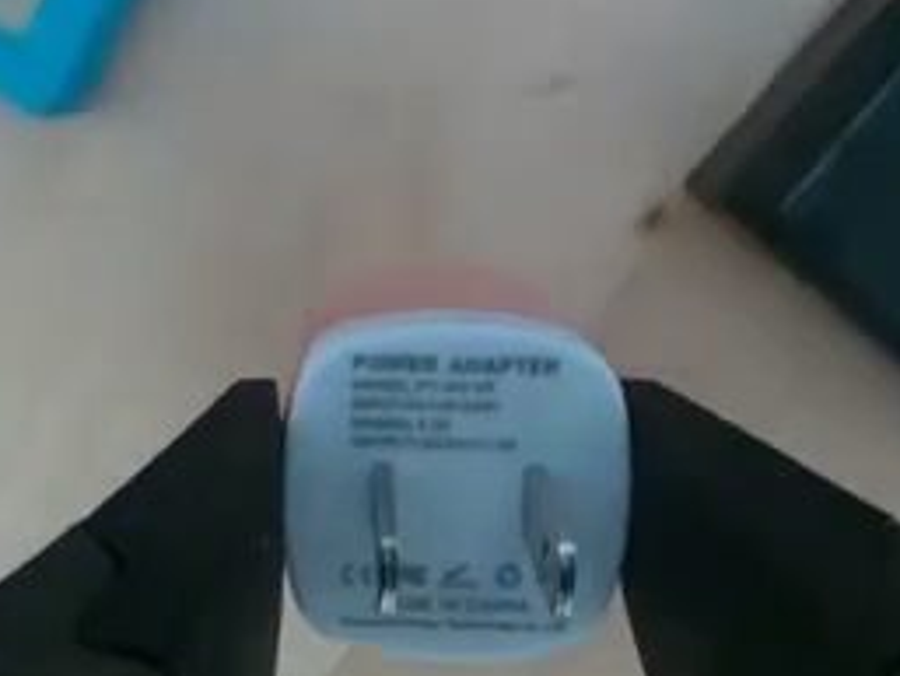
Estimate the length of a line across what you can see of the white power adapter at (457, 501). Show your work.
Actual size ≈ 2.8 cm
Endpoints: (457, 313), (457, 656)
Size in the image = 656 − 313 = 343 px
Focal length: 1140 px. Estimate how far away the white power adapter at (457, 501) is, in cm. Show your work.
Depth = focal length × actual size ÷ size in the image = 1140 × 2.8 ÷ 343 = 9.3 cm
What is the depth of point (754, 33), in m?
0.135
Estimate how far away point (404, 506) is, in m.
0.093
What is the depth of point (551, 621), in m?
0.092
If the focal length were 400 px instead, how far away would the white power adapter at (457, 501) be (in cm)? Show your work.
Depth = focal length × actual size ÷ size in the image = 400 × 2.8 ÷ 343 = 3.3 cm
